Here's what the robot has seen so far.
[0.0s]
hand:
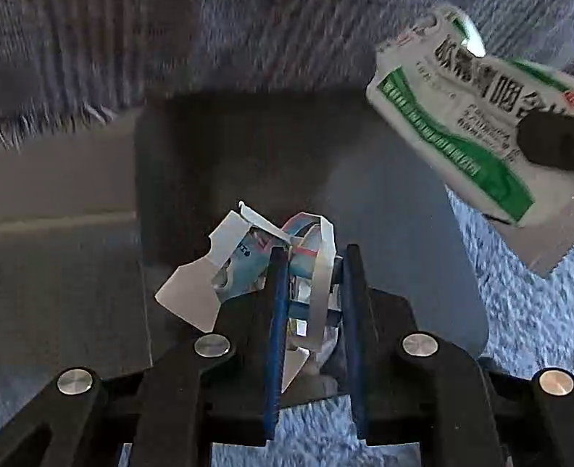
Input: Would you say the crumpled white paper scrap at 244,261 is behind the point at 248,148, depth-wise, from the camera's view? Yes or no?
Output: No.
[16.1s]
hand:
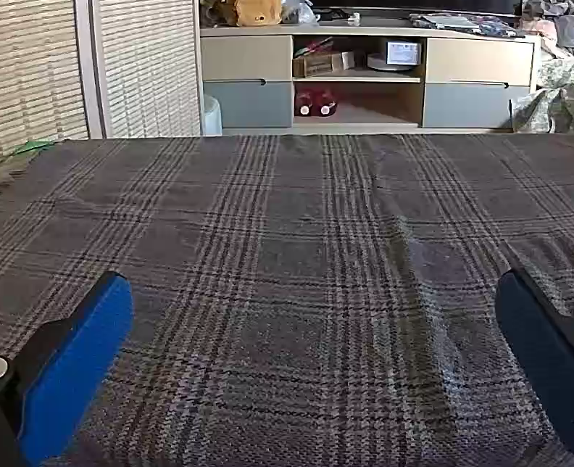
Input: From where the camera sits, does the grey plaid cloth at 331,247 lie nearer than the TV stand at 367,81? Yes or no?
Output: Yes.
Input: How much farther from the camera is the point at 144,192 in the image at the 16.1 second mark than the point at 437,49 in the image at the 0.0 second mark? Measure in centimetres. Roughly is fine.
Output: 36 cm.
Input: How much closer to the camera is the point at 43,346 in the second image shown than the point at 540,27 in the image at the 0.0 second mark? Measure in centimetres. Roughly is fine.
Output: 16 cm.
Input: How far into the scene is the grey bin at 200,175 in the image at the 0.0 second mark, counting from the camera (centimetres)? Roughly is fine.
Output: 25 cm.
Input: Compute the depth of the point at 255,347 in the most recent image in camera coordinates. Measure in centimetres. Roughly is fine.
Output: 30 cm.
